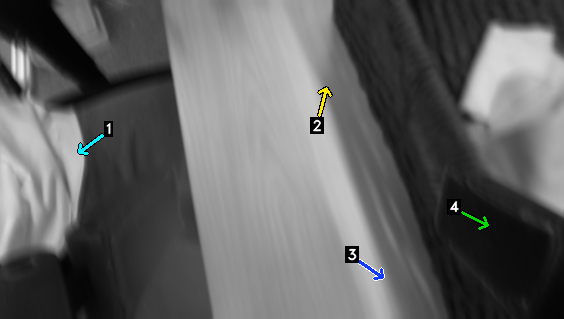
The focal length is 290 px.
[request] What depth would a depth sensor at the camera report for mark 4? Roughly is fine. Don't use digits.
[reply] seven centimetres
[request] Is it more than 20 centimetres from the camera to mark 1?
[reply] yes
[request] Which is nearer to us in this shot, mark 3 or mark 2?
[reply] mark 3
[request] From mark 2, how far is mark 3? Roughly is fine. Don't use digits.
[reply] sixteen centimetres
